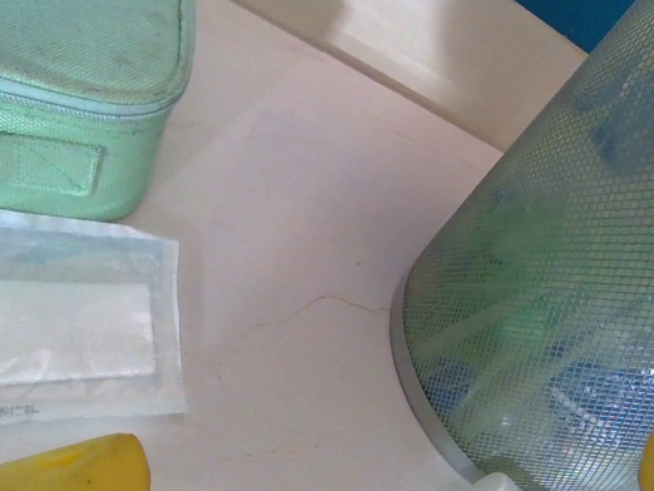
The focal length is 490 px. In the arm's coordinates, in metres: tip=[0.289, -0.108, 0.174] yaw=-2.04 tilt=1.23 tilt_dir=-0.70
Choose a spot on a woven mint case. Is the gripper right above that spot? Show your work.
Woven mint case: pixel (87, 55)
Where the gripper would land: below the image
Error right in the image ≈ -0.107 m
Error up in the image ≈ 0.169 m
Image right, in the arm's axes = (cos(yaw), sin(yaw)) = (cos(-2.04), sin(-2.04)) = (-0.452, -0.892)
Image up, in the arm's axes = (-sin(yaw), cos(yaw)) = (0.892, -0.452)
Move = error right × image right + error up × image up = -0.107 × (-0.452, -0.892) + 0.169 × (0.892, -0.452) = (0.199, 0.019) m
New position = tip + move = (0.289, -0.108) + (0.199, 0.019) = (0.488, -0.089) m
Length of the move = √(0.199² + 0.019²) = 0.200 m
Lined up (within 0.02 m)? 0.200 ≥ 0.02, so no
